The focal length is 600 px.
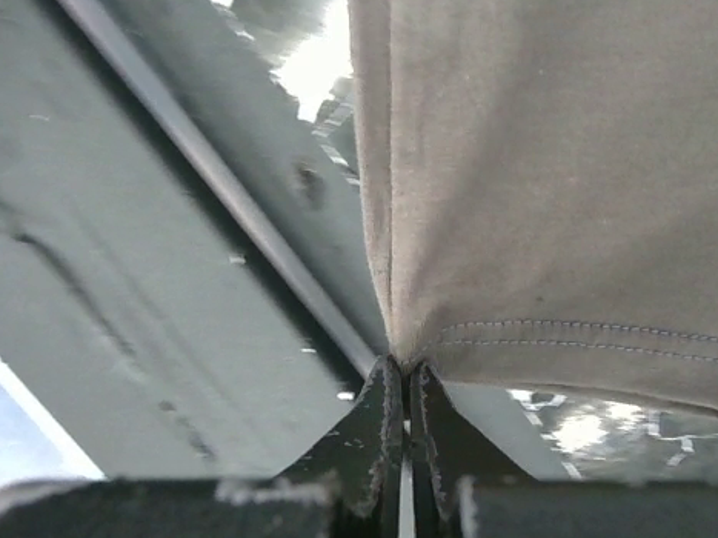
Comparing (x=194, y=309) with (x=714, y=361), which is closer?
(x=714, y=361)

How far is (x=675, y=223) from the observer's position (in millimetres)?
119

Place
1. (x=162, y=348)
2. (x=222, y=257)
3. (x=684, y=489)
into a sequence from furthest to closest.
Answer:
(x=162, y=348), (x=222, y=257), (x=684, y=489)

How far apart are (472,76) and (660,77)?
36 millimetres

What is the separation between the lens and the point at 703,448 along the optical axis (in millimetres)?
142

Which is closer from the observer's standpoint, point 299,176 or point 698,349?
point 698,349

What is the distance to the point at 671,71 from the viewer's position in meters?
0.110

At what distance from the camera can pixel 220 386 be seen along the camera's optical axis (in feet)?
0.648

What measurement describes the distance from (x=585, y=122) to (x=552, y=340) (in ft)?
0.157

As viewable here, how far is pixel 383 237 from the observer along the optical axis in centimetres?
13.4

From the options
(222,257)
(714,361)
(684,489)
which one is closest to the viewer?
(684,489)

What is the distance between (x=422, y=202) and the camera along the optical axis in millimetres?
129

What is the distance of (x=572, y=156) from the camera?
0.120m

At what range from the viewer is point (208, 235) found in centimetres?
17.8

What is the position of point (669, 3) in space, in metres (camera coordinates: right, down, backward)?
(0.057, -0.049, -0.107)

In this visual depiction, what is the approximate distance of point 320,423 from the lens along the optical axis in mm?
187

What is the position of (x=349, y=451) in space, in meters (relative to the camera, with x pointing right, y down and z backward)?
(-0.001, 0.027, -0.087)

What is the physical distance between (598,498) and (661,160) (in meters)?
0.102

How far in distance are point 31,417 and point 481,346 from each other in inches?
7.66

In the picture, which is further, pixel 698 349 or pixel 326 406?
pixel 326 406

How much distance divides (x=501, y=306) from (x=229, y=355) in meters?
0.094

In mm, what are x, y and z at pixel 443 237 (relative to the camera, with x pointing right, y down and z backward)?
(18, -7, -130)

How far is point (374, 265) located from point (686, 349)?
0.234 feet
